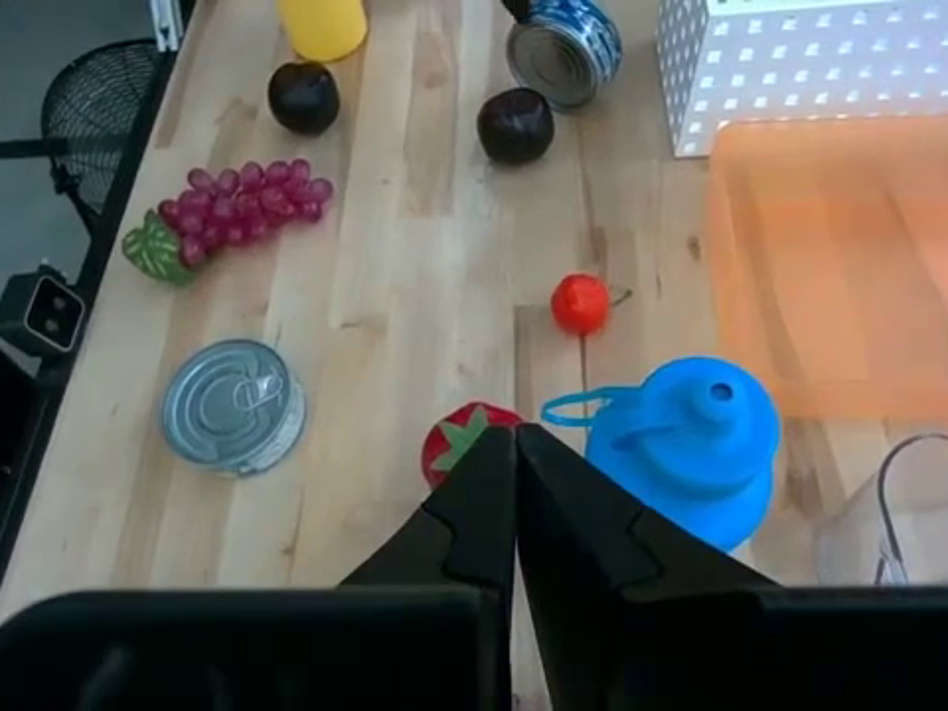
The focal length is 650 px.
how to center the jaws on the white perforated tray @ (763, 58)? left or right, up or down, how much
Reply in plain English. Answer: 17.9 cm to the right and 8.8 cm up, then it's aligned.
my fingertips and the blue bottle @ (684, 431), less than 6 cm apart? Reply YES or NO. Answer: NO
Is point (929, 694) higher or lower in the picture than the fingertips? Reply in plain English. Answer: In the picture, point (929, 694) appears lower than the fingertips.
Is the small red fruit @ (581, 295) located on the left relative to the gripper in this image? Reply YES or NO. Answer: NO
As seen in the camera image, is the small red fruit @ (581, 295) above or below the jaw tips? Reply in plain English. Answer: The small red fruit @ (581, 295) appears above the jaw tips in the camera image.
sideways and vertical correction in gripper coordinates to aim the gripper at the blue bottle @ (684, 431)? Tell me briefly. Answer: Move 6.0 cm to the right and 4.0 cm down.
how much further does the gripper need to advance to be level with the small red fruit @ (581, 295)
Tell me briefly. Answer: The small red fruit @ (581, 295): 29.5 cm.
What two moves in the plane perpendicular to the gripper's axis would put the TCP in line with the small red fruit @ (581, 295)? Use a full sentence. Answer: Move the gripper 6.3 cm to the right and 5.3 cm down.
